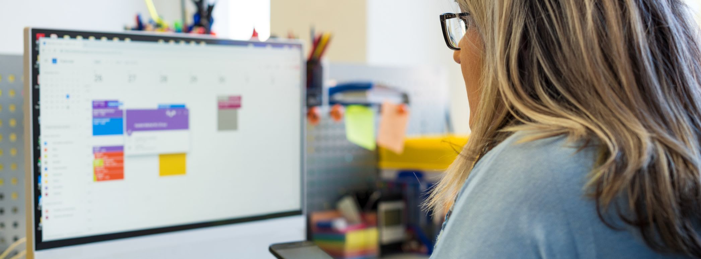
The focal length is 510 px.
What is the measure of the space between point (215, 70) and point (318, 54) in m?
0.37

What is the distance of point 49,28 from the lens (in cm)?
66

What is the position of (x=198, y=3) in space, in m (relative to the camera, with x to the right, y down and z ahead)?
(-0.29, -0.24, 0.97)

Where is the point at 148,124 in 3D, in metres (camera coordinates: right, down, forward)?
(-0.29, -0.01, 0.73)

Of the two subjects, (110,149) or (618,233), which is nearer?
(618,233)

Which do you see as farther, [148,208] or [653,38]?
[148,208]

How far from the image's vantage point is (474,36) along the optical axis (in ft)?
1.68

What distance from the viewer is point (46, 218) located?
2.18ft

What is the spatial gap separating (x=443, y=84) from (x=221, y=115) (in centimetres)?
80

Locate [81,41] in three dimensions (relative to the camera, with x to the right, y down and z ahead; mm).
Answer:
(-359, -117, 678)

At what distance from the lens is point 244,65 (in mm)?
795

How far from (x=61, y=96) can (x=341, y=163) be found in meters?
0.65

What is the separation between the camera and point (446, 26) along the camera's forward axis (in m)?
0.56

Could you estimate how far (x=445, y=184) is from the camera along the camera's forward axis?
0.59m

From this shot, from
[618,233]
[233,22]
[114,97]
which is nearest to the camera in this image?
[618,233]

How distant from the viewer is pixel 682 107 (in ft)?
1.39

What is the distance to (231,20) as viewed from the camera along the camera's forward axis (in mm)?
2217

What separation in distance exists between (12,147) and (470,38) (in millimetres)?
719

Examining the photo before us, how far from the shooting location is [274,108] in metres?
0.83

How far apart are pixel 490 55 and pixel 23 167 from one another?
2.42 ft

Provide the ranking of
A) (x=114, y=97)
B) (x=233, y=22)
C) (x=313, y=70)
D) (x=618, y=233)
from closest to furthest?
(x=618, y=233) < (x=114, y=97) < (x=313, y=70) < (x=233, y=22)

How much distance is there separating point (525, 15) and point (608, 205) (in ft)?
0.57

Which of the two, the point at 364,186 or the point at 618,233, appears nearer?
the point at 618,233
